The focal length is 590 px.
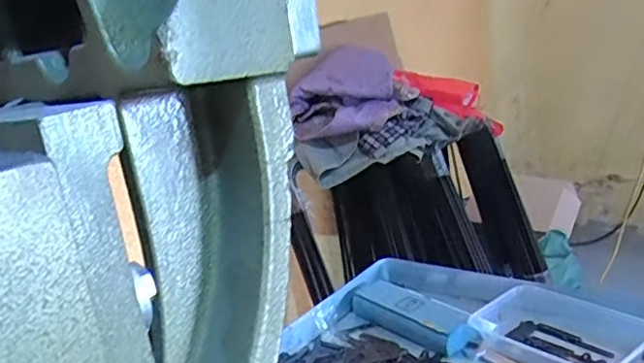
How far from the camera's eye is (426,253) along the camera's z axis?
172.7 cm

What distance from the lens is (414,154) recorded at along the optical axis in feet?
5.027

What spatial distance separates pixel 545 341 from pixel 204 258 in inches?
20.66

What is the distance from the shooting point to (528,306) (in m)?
0.683

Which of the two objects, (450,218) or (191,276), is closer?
(191,276)

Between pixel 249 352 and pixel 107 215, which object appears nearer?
pixel 107 215

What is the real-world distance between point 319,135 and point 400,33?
2.304ft

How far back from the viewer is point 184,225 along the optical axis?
22.2 centimetres

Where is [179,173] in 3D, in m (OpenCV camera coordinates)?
(-0.053, -0.003, 0.219)

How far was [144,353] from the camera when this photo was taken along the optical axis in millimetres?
181

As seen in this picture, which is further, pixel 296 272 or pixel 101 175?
pixel 296 272

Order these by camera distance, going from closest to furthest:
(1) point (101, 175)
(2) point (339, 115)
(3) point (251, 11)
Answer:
(1) point (101, 175) → (3) point (251, 11) → (2) point (339, 115)

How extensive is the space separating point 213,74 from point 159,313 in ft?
0.301

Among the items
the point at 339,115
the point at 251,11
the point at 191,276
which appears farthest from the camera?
the point at 339,115

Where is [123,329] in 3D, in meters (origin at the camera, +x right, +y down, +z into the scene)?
(-0.059, 0.044, 0.175)

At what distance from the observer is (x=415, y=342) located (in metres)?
0.667

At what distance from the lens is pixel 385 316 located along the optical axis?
70.4cm

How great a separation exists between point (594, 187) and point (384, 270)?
213.2cm

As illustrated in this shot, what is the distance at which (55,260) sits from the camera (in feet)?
0.509

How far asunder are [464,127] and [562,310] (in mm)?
964

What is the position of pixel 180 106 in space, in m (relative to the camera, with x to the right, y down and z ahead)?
(-0.052, -0.028, 0.216)

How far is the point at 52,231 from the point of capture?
15.4 centimetres

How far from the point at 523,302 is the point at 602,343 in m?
0.092
